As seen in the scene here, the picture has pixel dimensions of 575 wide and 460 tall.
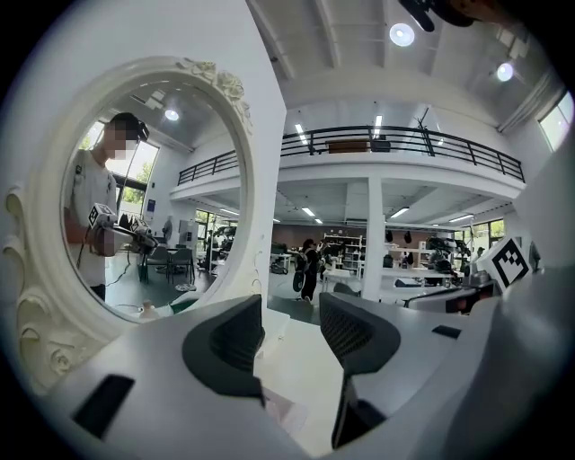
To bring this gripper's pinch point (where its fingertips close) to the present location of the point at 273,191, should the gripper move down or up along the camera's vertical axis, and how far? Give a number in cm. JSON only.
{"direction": "up", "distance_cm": 23.8}

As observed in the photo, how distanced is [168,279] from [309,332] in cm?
356.4

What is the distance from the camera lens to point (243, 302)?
0.08 m

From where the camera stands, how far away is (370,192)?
79.47 inches

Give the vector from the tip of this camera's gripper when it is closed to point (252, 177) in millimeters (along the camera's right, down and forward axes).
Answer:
(-128, -225, 314)

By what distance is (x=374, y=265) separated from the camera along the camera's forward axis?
1923 mm

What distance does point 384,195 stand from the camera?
3.05 meters

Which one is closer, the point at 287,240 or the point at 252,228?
the point at 252,228

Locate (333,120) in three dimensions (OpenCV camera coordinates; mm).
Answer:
(1448, -3478, 3542)

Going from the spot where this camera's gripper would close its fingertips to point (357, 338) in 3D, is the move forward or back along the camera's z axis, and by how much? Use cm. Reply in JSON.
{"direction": "back", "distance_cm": 5.8}

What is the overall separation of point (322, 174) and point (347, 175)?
0.43m

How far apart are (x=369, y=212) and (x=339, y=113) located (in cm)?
347.4

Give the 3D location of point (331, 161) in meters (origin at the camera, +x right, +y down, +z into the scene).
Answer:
(0.770, -1.234, 2.245)

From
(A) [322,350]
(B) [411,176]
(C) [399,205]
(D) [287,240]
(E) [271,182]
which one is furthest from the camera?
(D) [287,240]

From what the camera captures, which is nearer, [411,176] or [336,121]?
[411,176]

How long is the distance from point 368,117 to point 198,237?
263.73 inches

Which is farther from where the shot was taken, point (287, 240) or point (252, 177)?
point (287, 240)

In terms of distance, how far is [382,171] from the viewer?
1958 mm

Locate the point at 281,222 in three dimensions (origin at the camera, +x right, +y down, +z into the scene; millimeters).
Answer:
(-292, -303, 5808)

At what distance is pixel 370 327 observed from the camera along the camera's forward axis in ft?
0.15

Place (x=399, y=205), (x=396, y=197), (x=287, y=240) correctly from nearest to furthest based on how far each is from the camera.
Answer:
(x=396, y=197)
(x=399, y=205)
(x=287, y=240)

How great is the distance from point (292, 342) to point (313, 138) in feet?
11.11

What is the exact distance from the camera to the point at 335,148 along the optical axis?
8.226ft

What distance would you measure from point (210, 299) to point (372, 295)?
2.40 meters

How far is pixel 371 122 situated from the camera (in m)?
3.20

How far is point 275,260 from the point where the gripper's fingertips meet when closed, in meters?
5.34

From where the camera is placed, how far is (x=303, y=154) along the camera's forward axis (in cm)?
277.8
